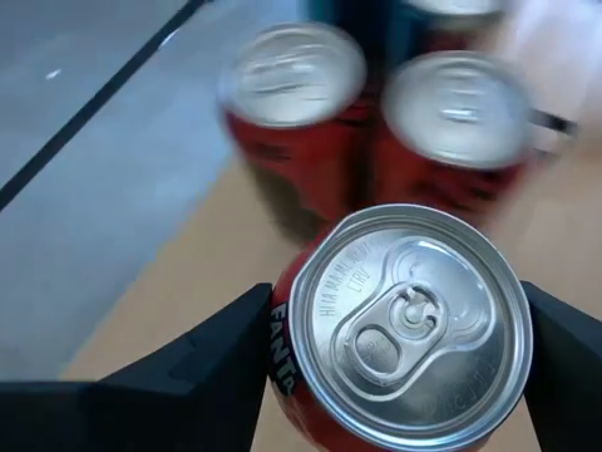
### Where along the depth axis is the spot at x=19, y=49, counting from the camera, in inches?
75.2

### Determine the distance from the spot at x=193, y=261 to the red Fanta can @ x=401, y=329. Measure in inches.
8.1

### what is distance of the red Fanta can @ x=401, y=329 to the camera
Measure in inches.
3.2

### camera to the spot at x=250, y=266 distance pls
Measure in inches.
10.3

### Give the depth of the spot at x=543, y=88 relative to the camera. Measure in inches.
18.3

